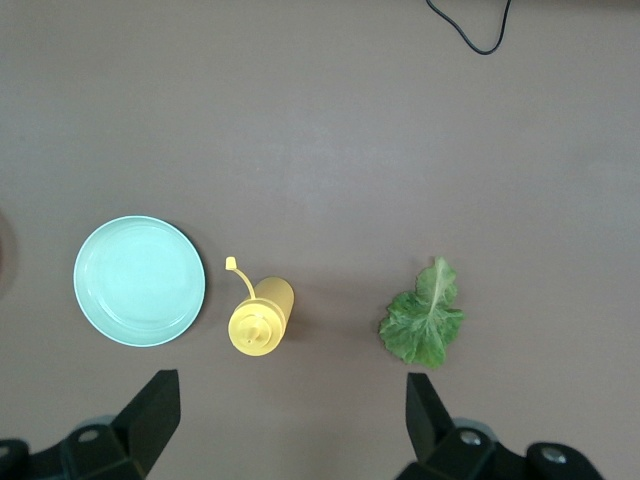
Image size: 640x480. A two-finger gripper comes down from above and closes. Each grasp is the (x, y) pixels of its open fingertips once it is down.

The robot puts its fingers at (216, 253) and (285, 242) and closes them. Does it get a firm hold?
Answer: No

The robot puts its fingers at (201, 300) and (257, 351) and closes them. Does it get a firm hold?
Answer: No

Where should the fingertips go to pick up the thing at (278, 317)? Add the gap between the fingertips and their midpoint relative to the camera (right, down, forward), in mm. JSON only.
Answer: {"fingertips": [[220, 326], [294, 310]], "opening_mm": 89, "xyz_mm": [-76, 89, 450]}

